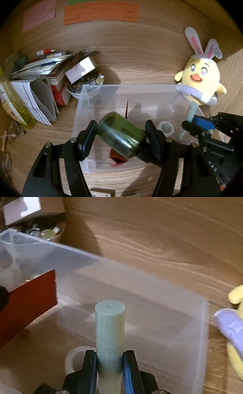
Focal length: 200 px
In this image, the depth of the pale green tube located at (109, 352) is roughly 10 cm.
Between the red box located at (13, 316) and the spot at pixel (78, 233), the one that lies farther from the camera is the spot at pixel (78, 233).
The camera's distance to the spot at pixel (234, 241) comes out to 25 cm.
A string stretched from the red box located at (13, 316) to the pale green tube located at (109, 352) would measure 13 cm.
The camera's distance to the spot at pixel (132, 275) comes out to 21 cm.
From the lens, the spot at pixel (72, 267) is about 23 cm away.
Between the spot at pixel (105, 305) and the spot at pixel (224, 319), the more distant from the lens is the spot at pixel (224, 319).
The camera's distance to the spot at pixel (96, 367) comes out to 11 cm.
